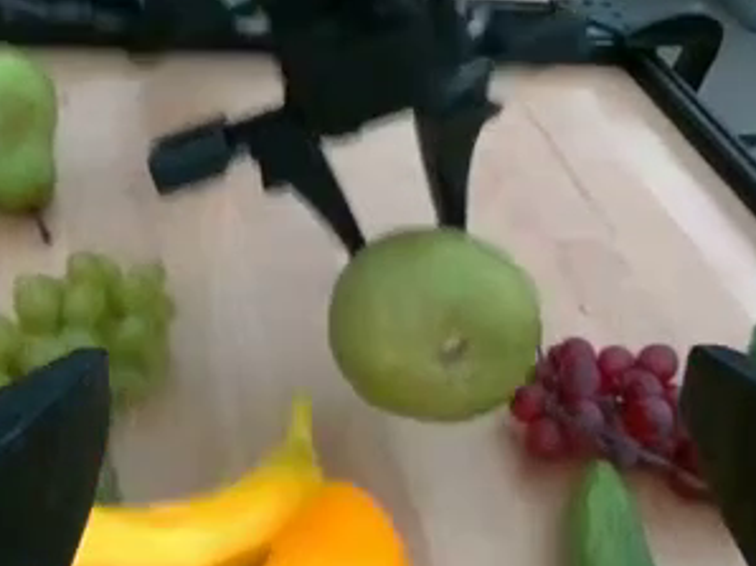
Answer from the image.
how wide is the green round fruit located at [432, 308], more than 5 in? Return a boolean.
false

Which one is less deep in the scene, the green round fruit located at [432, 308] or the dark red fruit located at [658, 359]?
the green round fruit

